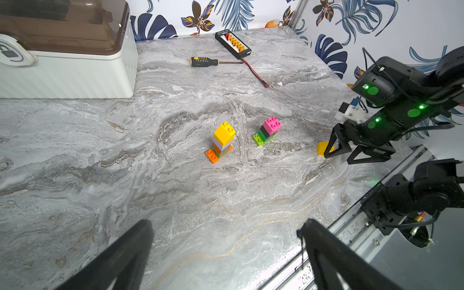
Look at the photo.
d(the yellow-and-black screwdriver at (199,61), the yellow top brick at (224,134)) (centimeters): 30.9
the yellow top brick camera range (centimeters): 33.0
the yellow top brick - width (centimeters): 4.0
